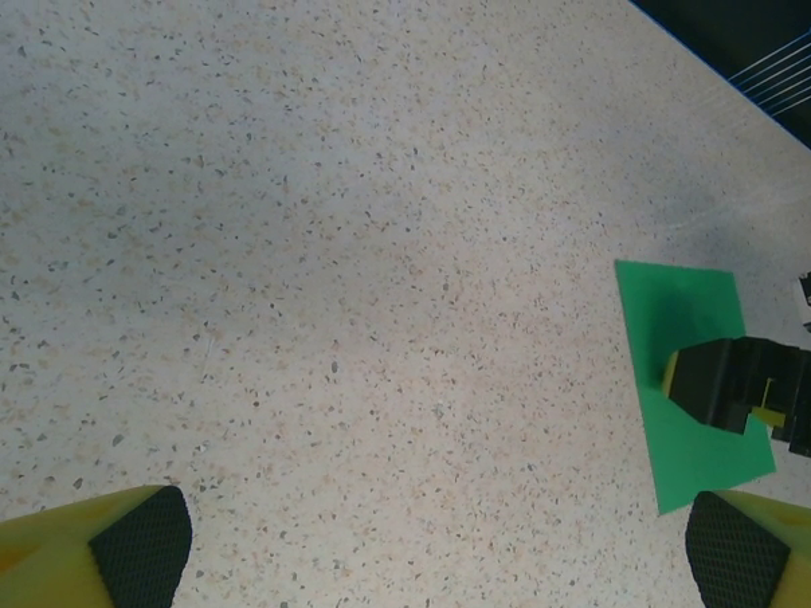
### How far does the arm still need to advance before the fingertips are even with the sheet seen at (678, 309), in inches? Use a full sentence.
Moving straight along its axis, the tool tip reaches the level of the sheet seen at (678, 309) after 13 in.

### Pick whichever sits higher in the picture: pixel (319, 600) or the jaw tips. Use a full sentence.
The jaw tips are higher in the picture.

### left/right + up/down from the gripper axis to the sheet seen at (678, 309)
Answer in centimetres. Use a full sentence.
The in-plane displacement from the gripper axis to the sheet seen at (678, 309) amounts to 20 cm right and 12 cm down.

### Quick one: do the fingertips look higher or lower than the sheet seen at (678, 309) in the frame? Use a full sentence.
In the frame, the fingertips appear lower than the sheet seen at (678, 309).

